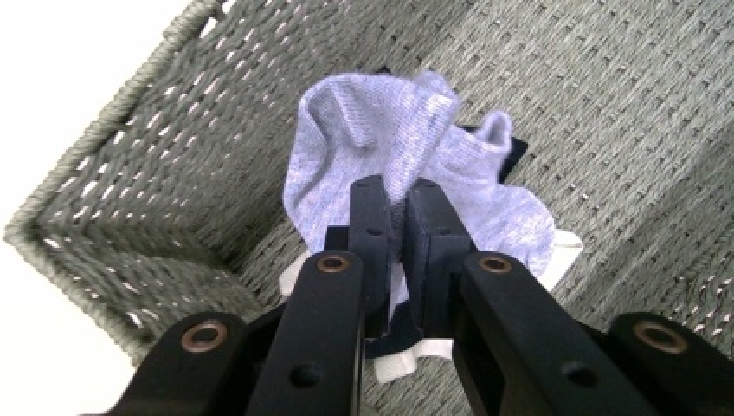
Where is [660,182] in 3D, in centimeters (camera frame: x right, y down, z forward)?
(17.9, -1.6, 22.7)

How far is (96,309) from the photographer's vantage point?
133 millimetres

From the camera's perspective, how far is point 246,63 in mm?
174

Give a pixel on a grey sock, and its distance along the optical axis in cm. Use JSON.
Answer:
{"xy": [407, 122], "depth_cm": 11.5}

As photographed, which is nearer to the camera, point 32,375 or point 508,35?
point 508,35

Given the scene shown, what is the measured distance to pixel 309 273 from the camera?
74 mm

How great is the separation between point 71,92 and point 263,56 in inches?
7.08

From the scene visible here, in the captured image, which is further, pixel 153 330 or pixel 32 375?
pixel 32 375

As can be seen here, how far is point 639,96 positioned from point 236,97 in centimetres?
23.8

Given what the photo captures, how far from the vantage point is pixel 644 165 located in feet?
0.748

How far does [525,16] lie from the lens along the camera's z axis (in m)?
0.238

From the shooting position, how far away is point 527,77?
9.29 inches

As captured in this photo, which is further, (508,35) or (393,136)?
(508,35)

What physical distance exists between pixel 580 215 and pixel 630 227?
30mm

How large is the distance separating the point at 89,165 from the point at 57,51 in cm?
19.3

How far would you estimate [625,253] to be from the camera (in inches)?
8.92

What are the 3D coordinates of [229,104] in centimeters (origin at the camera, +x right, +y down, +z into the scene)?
(-6.9, -5.2, 18.8)

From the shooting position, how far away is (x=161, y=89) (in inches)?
5.66
